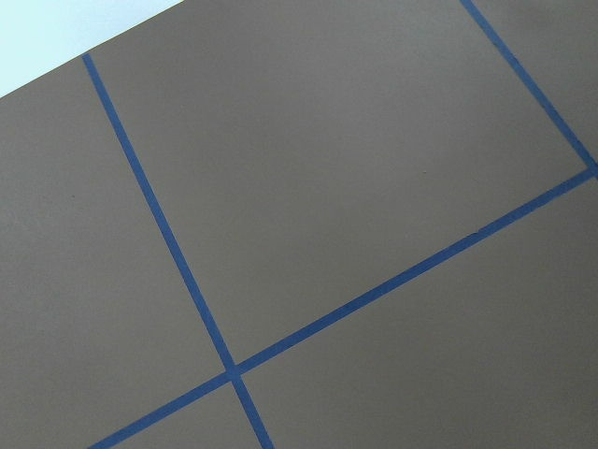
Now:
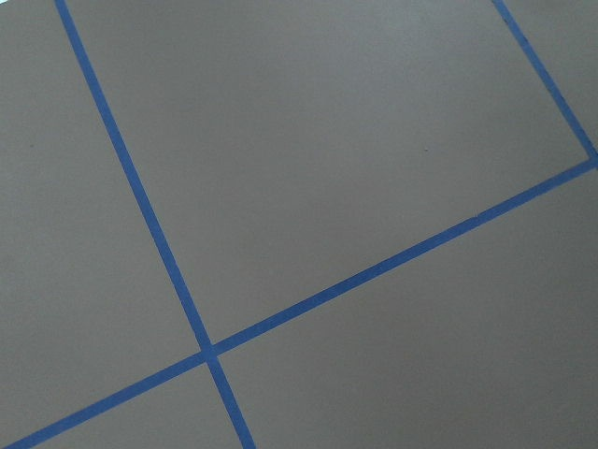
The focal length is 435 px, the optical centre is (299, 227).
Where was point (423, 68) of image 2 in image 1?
[419, 96]
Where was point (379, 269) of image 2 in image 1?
[388, 287]
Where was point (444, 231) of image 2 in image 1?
[448, 247]
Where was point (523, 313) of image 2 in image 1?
[532, 322]
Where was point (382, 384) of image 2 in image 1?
[397, 397]
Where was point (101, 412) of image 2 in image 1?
[138, 430]
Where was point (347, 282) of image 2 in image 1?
[357, 300]
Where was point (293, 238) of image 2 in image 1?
[305, 262]
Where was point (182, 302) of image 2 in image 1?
[207, 326]
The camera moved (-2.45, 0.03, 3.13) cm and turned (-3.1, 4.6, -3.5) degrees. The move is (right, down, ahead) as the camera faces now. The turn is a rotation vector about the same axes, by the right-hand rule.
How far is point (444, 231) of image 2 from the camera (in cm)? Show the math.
Same point in image 1: (448, 247)
Lens distortion: small
Without the rotation = (448, 247) rotated by (3.1, -4.6, 3.5) degrees = (409, 231)
Shift in x = 409 - 444 = -35 px
Pixels from centre = 409 - 299 = 110 px
Depth = (focal length * move right - pixels from centre * move ahead) / shift = (435 * (-2.45) - 110 * 3.13) / (-35) = (-1065.75 - 344.3) / (-35) = -1410.05 / (-35) = 40.3 cm
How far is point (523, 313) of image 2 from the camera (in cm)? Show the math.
Same point in image 1: (532, 322)
Lens distortion: small
Without the rotation = (532, 322) rotated by (3.1, -4.6, 3.5) degrees = (481, 307)
Shift in x = 481 - 523 = -42 px
Pixels from centre = 481 - 299 = 182 px
Depth = (focal length * move right - pixels from centre * move ahead) / shift = (435 * (-2.45) - 182 * 3.13) / (-42) = (-1065.75 - 569.66) / (-42) = -1635.41 / (-42) = 38.9 cm
